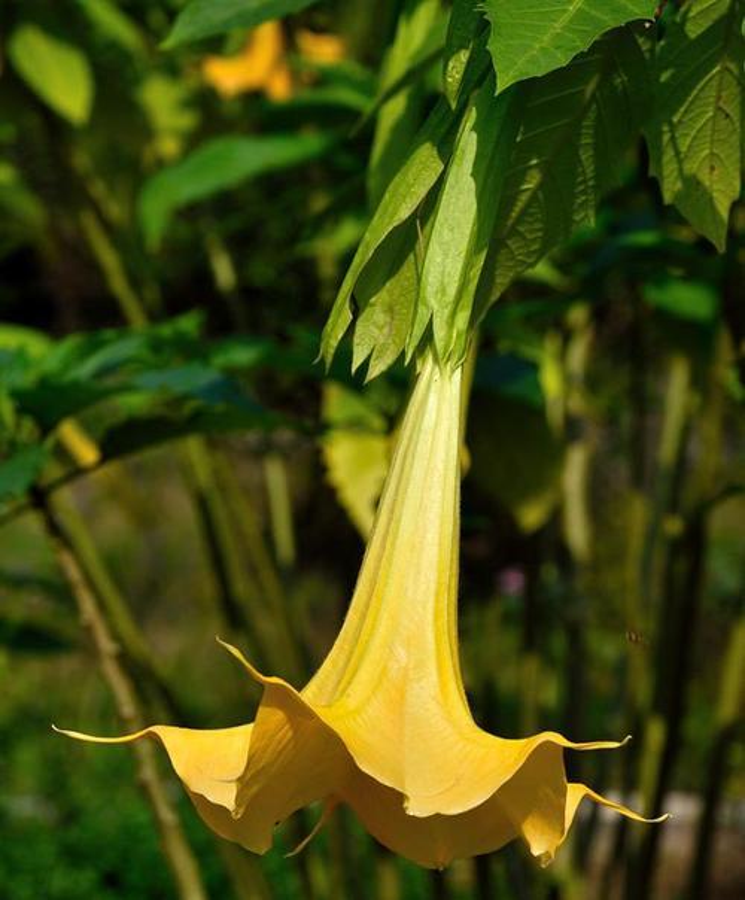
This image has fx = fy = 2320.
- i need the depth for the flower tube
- Estimated at 85.7 centimetres.
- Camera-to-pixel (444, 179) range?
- About 88.9 centimetres from the camera.
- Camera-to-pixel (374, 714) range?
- The depth is 84.9 centimetres.
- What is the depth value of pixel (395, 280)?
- Maybe 91.2 centimetres.
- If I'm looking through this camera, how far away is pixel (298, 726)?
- The depth is 81.6 centimetres.
